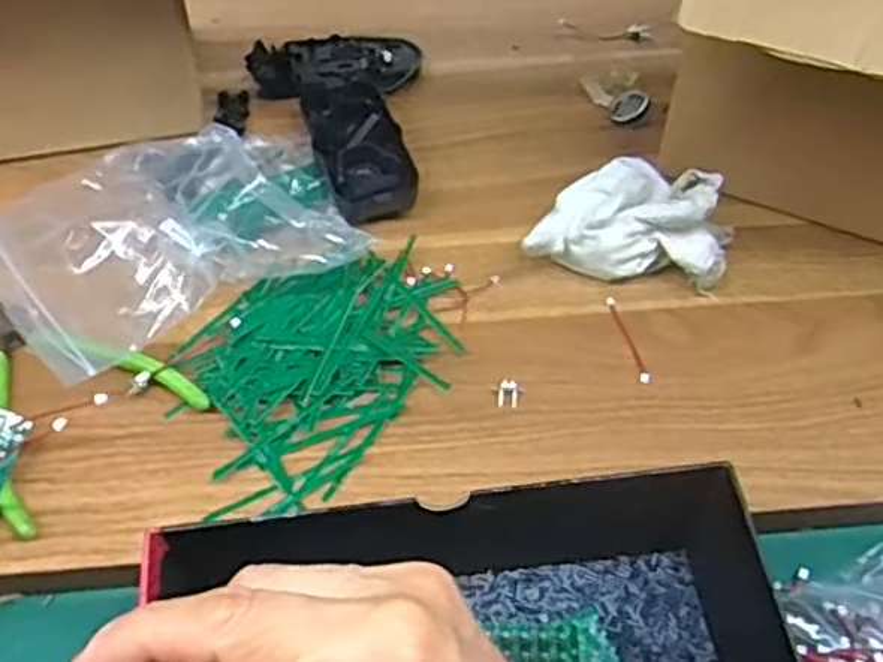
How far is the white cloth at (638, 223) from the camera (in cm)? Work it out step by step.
Edges: (522, 243), (726, 261)
Physical span ≈ 11.6 cm
Span in the image = √((726 − 522)² + (261 − 243)²) = 205 px
Focal length ≈ 910 px
Distance from the camera = focal length × physical span / span in the image = 910 × 11.6 / 205 = 51.5 cm
